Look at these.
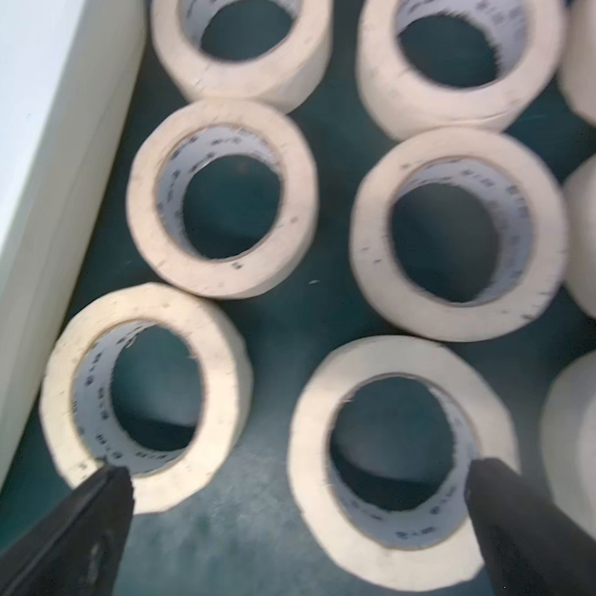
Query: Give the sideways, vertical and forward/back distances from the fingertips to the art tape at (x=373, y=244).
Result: 4.7 centimeters right; 1.6 centimeters up; 14.0 centimeters forward
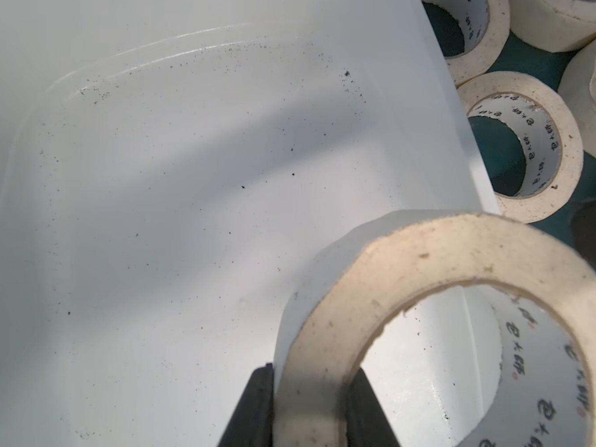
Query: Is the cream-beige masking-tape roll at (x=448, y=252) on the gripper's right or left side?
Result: right
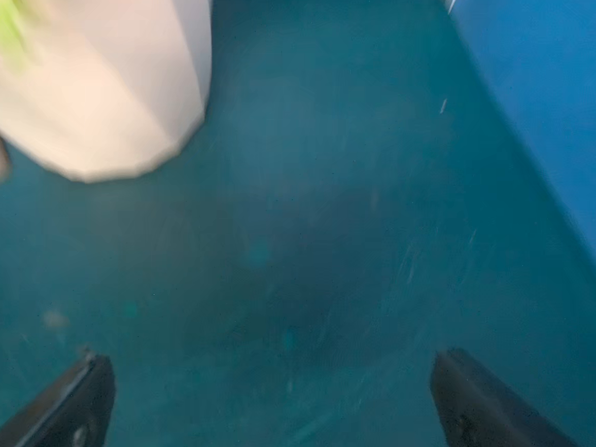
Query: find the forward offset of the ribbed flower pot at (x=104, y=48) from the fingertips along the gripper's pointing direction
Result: 10.8 centimeters
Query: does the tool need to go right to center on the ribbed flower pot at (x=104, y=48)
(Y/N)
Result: N
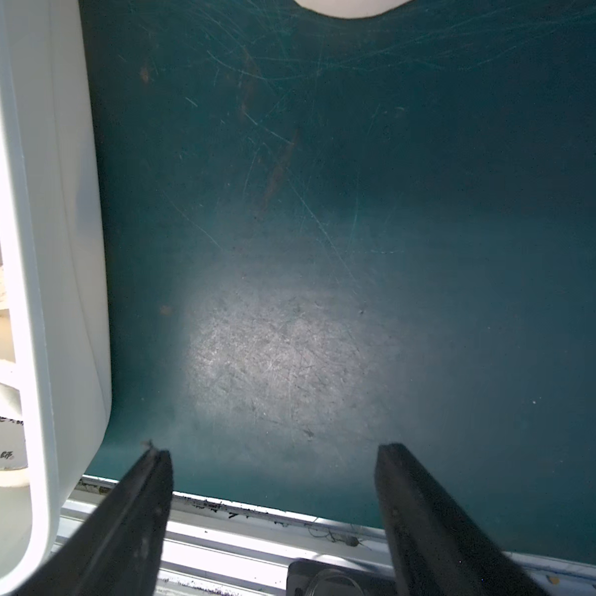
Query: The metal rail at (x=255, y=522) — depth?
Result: 25.8 centimeters
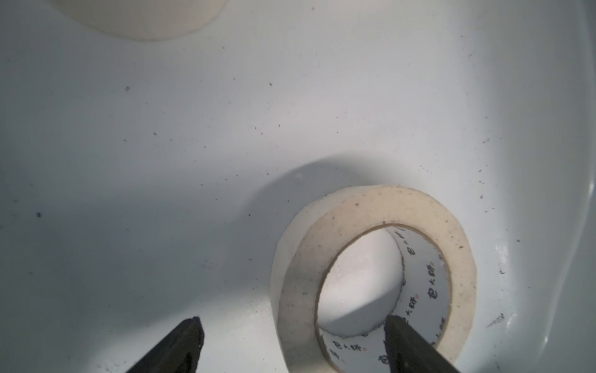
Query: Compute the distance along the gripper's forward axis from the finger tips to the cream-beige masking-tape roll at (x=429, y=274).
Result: 2.8 centimeters
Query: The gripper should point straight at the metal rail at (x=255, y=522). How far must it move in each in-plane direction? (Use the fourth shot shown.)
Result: 0.8 centimeters left; 17.7 centimeters down
